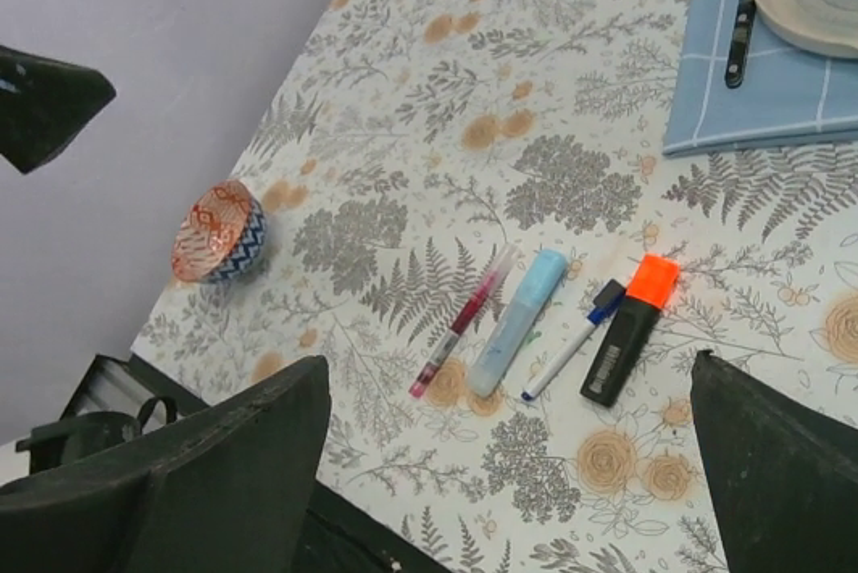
Operator: Rotate the picture 90 degrees anticlockwise: which edge, top or bottom, is the bright orange cap near <653, 281> now closer to?
Robot: top
Operator: Which way should the camera pan to push the red-patterned bowl near <205, 233> further from the centre of the view, left or right?
Robot: right
